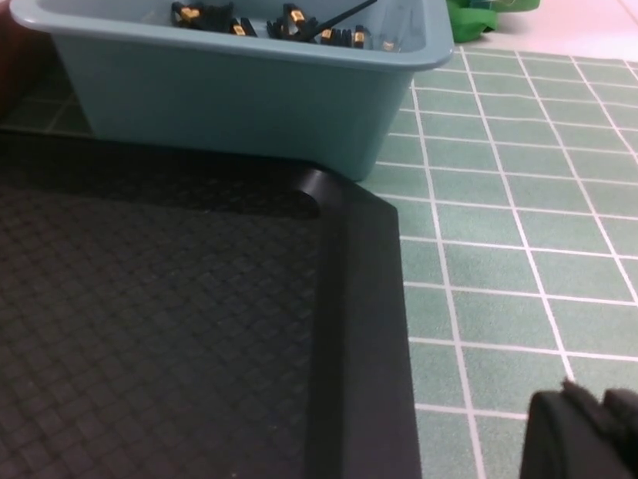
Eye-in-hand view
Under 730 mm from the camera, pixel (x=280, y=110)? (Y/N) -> Y
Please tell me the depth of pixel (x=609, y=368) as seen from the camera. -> 305 mm
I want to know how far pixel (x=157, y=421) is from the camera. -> 260 mm
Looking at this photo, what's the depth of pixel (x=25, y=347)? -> 284 mm
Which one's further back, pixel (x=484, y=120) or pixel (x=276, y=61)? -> pixel (x=484, y=120)
